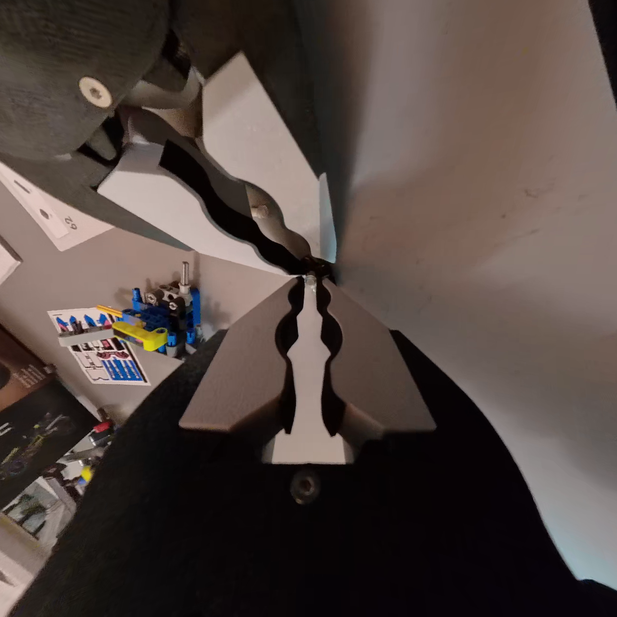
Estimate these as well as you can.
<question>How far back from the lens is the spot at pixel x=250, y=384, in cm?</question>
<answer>About 7.5 cm.</answer>
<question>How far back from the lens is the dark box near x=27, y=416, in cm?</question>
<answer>About 24.9 cm.</answer>
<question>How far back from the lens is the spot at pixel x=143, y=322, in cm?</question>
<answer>About 17.3 cm.</answer>
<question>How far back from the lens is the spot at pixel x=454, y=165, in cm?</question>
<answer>About 12.3 cm.</answer>
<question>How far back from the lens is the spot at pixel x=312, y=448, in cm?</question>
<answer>About 23.5 cm.</answer>
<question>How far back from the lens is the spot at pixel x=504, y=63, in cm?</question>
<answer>About 10.5 cm.</answer>
